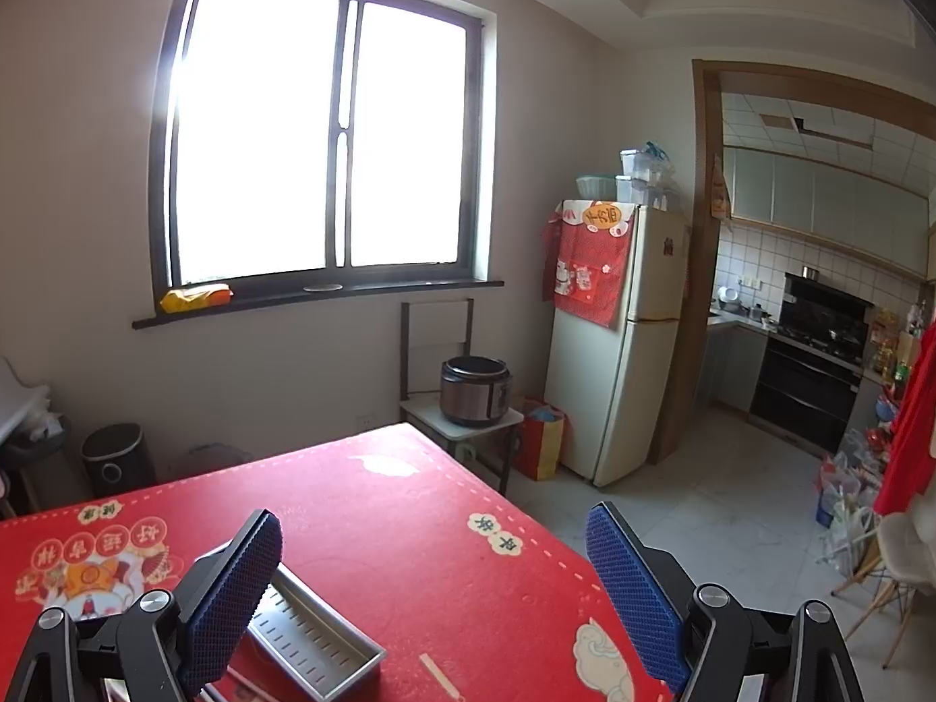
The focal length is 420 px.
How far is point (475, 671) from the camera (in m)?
0.40
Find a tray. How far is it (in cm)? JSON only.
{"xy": [315, 645], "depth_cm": 42.2}
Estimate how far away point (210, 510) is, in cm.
63.6
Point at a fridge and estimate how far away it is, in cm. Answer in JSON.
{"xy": [607, 377], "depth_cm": 176.4}
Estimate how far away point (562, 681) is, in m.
0.38
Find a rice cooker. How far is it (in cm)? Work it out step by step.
Position in the image: (476, 386)
Opposite edges: (440, 387), (509, 395)
Span in the image = sqrt((509 - 440)^2 + (395 - 387)^2) = 69 px
True span ≈ 26.3 cm
Depth = focal length * true span / span in the image = 420 * 26.3 / 69 = 160.1 cm
